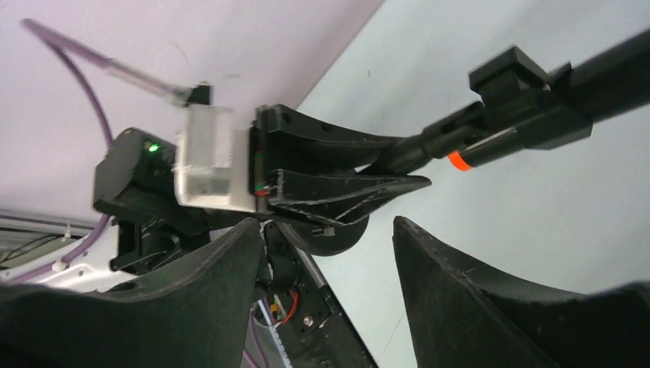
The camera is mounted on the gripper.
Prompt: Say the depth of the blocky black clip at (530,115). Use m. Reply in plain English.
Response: It's 0.172 meters away.

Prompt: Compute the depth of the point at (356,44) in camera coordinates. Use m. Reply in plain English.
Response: Looks like 0.602 meters.

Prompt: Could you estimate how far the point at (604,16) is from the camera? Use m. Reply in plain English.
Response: I'd estimate 0.378 meters.

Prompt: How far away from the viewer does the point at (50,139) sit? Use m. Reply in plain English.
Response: I'd say 0.524 meters.

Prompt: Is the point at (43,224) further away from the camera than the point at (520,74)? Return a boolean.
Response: True

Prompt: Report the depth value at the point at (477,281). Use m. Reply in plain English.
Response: That's 0.076 meters.

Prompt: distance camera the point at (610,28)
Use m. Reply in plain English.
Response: Maybe 0.371 meters.

